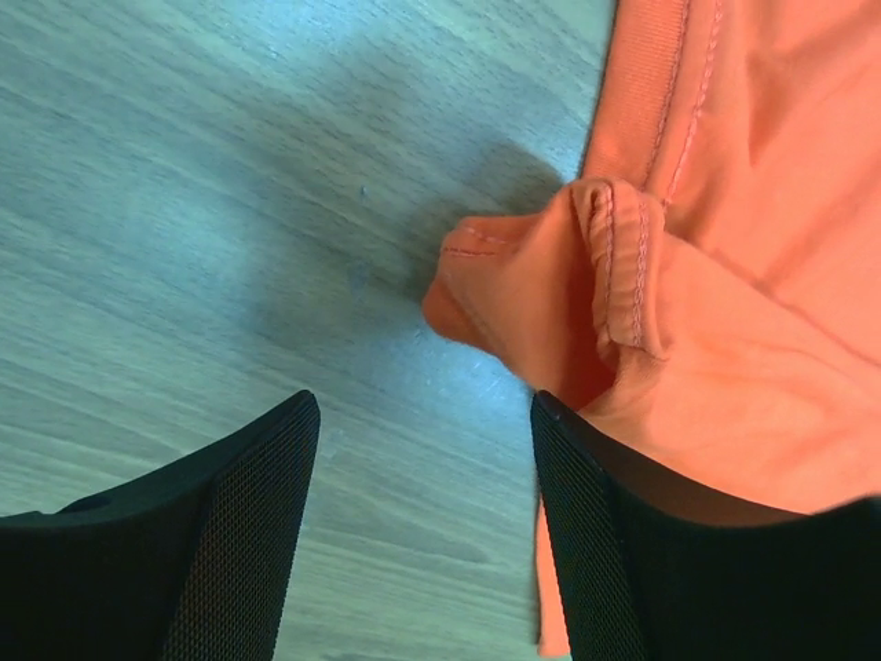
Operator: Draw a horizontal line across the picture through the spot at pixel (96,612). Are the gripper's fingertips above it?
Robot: Yes
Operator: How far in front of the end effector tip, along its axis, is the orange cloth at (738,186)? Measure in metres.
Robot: Around 0.06 m
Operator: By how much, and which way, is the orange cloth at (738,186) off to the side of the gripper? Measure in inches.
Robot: 4 in to the right
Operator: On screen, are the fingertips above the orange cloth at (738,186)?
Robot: No
